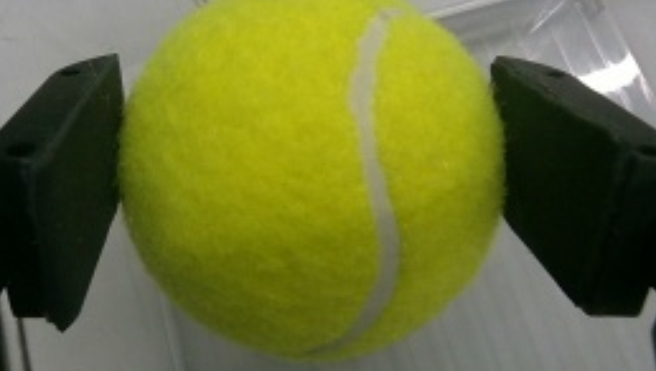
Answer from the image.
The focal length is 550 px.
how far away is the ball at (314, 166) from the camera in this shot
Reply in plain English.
It's about 3.2 in away.
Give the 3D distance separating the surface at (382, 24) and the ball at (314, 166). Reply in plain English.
Best guess: 1.1 in.
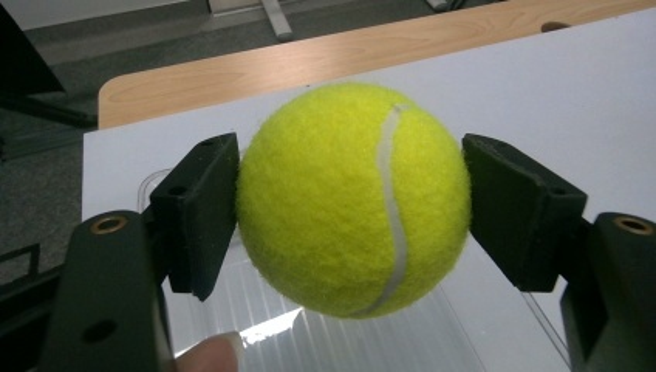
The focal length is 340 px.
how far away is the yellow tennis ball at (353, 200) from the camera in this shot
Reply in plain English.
It's about 3.2 in away.
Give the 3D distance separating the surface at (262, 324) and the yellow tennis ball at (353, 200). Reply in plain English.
Best guess: 6.1 in.
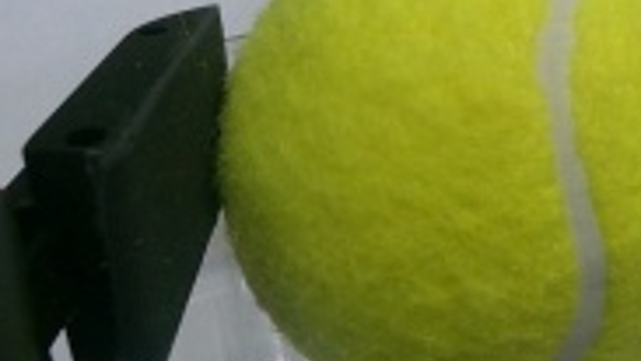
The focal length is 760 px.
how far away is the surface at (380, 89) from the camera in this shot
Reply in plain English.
It's about 3.3 in away.
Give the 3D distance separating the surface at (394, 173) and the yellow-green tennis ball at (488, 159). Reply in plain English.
Best guess: 0.4 in.
